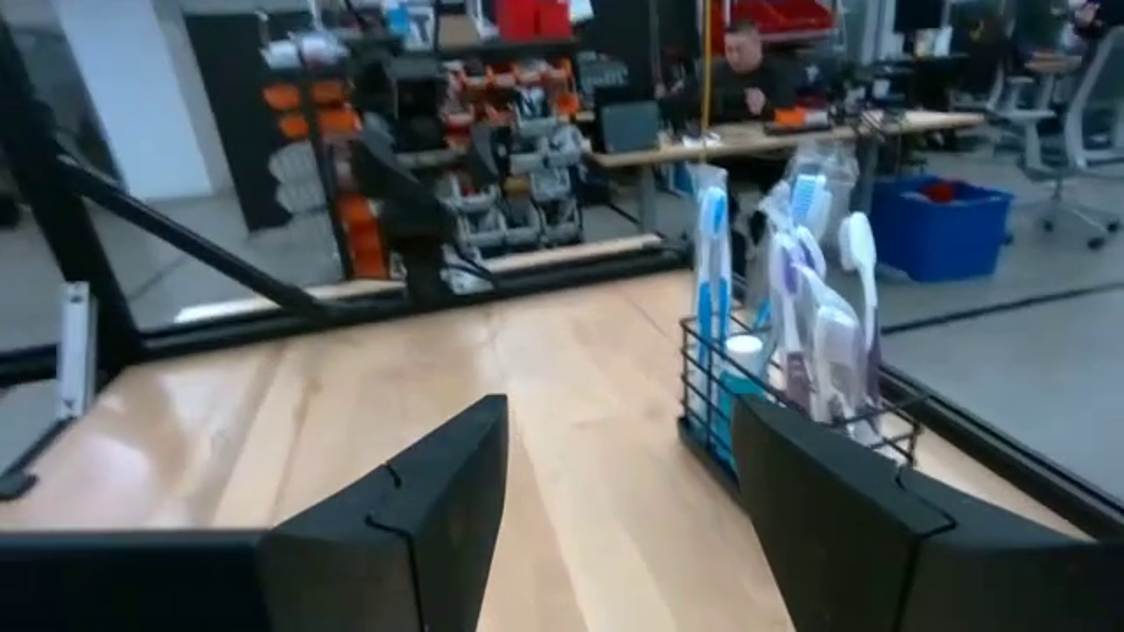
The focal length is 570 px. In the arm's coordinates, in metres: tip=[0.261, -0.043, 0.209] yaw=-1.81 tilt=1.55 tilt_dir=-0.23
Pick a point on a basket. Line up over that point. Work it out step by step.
Basket: at (705, 420)
Where the gripper would land: below the picture
Gap right in the picture ~ 0.074 m
Gap up in the picture ~ 0.260 m
Picture right, in the arm's axes = (cos(yaw), sin(yaw)) = (cos(-1.81), sin(-1.81)) = (-0.237, -0.972)
Picture up, in the arm's axes = (-sin(yaw), cos(yaw)) = (0.972, -0.237)
Move = gap right * picture right + gap up * picture up = 0.074 * (-0.237, -0.972) + 0.260 * (0.972, -0.237) = (0.235, -0.134) m
Target = tip + move = (0.261, -0.043) + (0.235, -0.134) = (0.496, -0.177) m
Distance to move = sqrt(0.235**2 + (-0.134)**2) = 0.271 m
Lined up before moving (within 0.02 m)? 0.271 >= 0.02, so no
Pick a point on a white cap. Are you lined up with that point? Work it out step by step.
White cap: at (743, 344)
Where the gripper would land: below the picture
Gap right in the picture ~ 0.094 m
Gap up in the picture ~ 0.242 m
Picture right, in the arm's axes = (cos(yaw), sin(yaw)) = (cos(-1.81), sin(-1.81)) = (-0.237, -0.972)
Picture up, in the arm's axes = (-sin(yaw), cos(yaw)) = (0.972, -0.237)
Move = gap right * picture right + gap up * picture up = 0.094 * (-0.237, -0.972) + 0.242 * (0.972, -0.237) = (0.213, -0.149) m
Target = tip + move = (0.261, -0.043) + (0.213, -0.149) = (0.474, -0.192) m
Distance to move = sqrt(0.213**2 + (-0.149)**2) = 0.260 m
Lined up (within 0.02 m)? 0.260 >= 0.02, so no
